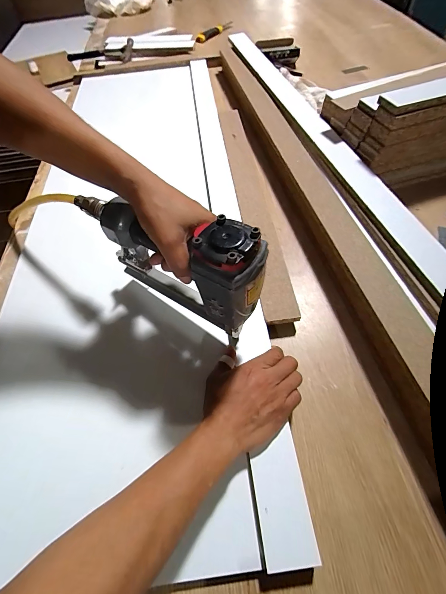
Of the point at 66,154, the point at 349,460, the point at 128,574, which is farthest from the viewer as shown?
the point at 349,460

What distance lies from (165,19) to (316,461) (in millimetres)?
1782

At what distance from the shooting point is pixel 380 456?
0.323 metres

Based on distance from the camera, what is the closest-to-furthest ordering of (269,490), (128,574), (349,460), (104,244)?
(128,574) < (269,490) < (349,460) < (104,244)

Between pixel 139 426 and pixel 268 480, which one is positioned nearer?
pixel 268 480

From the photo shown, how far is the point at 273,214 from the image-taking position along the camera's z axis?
535 mm

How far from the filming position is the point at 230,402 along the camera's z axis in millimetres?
310

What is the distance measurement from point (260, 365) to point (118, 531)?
0.654ft

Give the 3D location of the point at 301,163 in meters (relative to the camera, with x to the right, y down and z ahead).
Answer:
(0.151, -0.256, 0.543)

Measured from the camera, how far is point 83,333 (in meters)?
0.416

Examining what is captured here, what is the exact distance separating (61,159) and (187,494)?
32.3 cm

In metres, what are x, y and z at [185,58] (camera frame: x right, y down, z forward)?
(-0.124, -0.788, 0.932)

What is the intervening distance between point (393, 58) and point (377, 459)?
1.325 m

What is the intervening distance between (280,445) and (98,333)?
288 millimetres

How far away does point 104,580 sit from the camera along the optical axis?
0.552 feet

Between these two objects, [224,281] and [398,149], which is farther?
[398,149]

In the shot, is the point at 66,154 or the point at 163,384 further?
the point at 163,384

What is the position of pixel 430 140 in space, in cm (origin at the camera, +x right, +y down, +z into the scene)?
(36.8, -27.8, 50.3)

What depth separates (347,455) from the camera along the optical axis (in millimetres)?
326

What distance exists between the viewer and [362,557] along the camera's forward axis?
276mm

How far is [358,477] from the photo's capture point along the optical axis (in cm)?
31.4

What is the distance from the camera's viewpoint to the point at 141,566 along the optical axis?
185 mm

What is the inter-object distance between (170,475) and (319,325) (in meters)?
0.276
